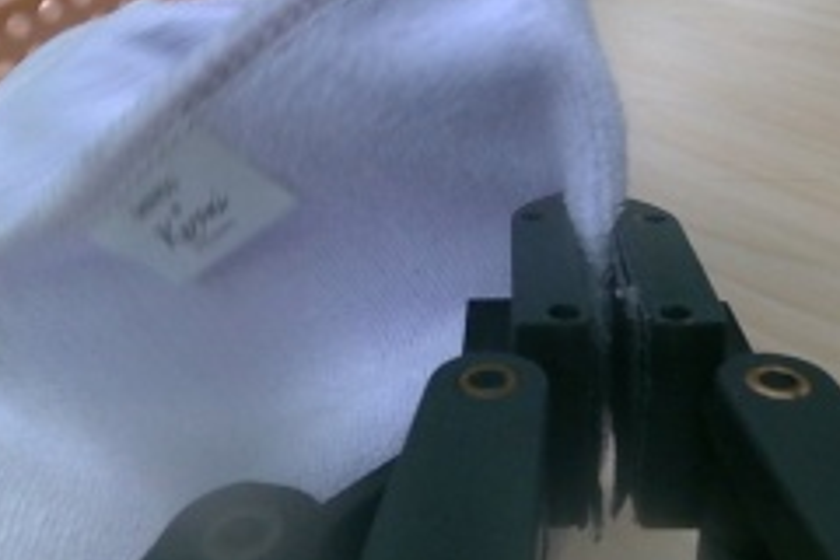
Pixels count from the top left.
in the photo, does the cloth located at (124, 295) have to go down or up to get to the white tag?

Up.

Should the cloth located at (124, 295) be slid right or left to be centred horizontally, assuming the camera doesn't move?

Right.

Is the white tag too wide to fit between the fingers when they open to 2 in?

No.

